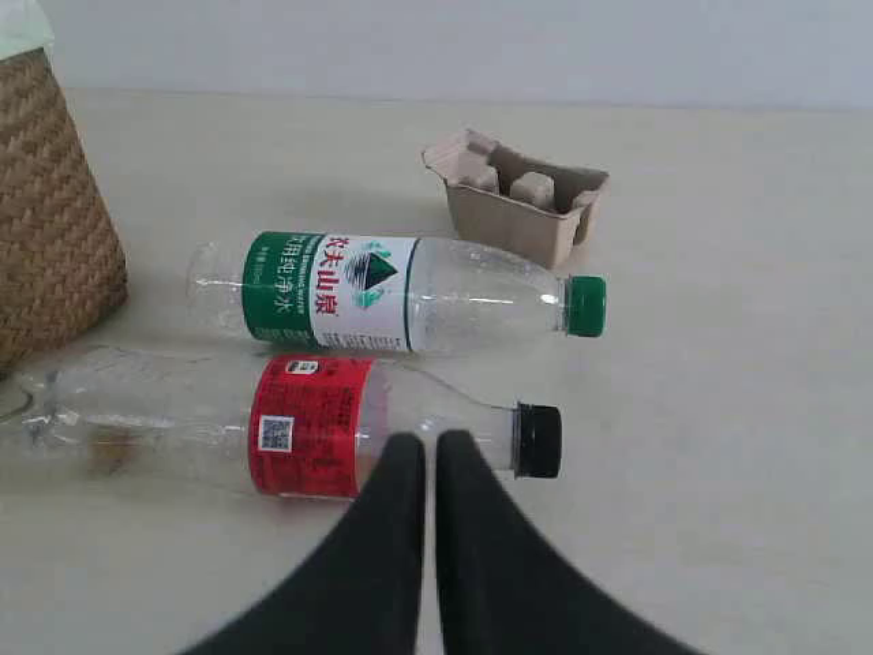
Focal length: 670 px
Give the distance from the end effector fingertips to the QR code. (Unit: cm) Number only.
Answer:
17.5
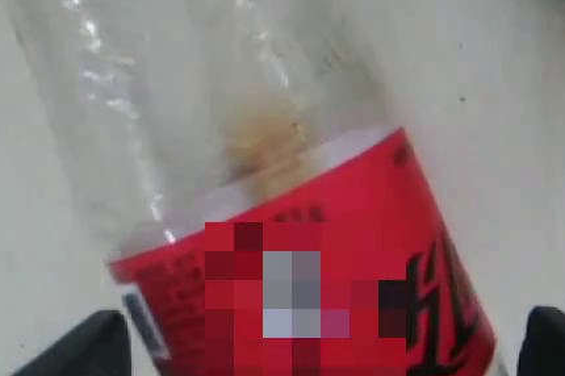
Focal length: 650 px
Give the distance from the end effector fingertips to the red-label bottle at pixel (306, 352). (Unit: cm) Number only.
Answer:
2.2
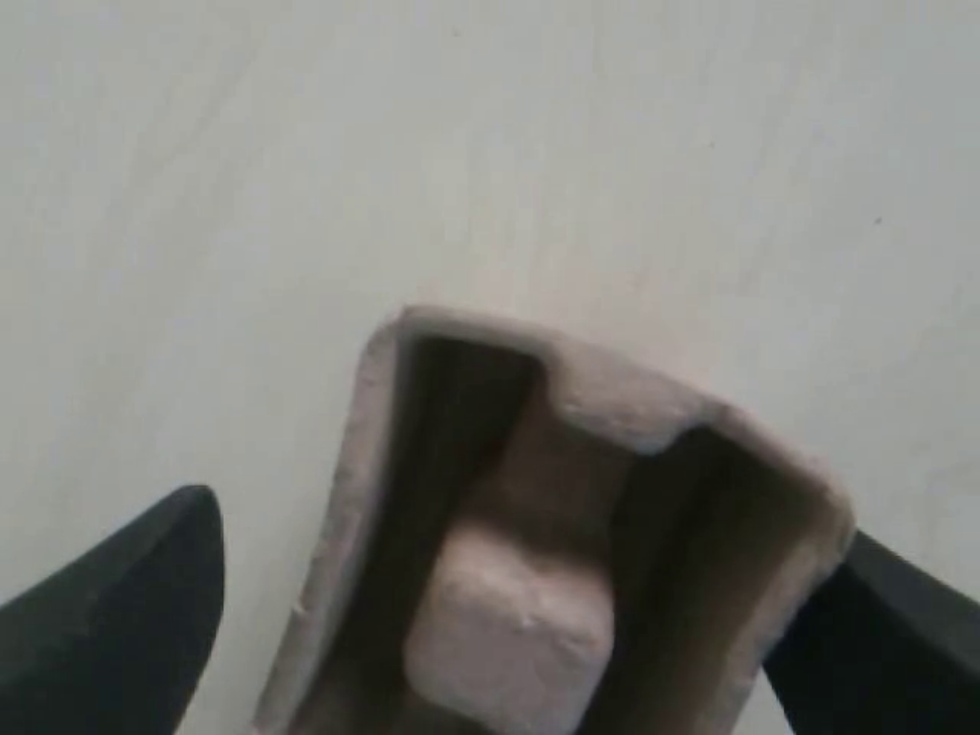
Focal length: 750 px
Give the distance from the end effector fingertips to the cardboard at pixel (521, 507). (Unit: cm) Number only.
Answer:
0.8
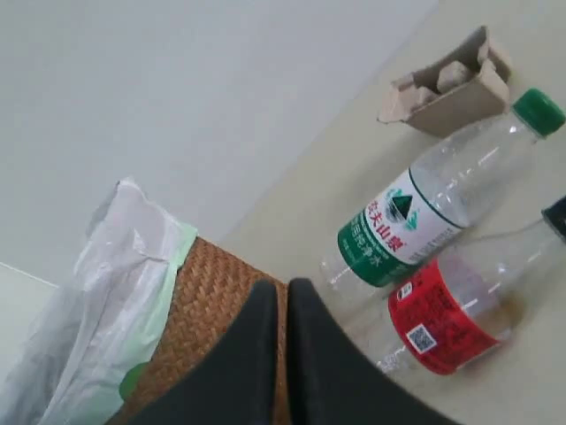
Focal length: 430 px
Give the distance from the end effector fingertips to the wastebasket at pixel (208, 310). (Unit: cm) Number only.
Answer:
29.5
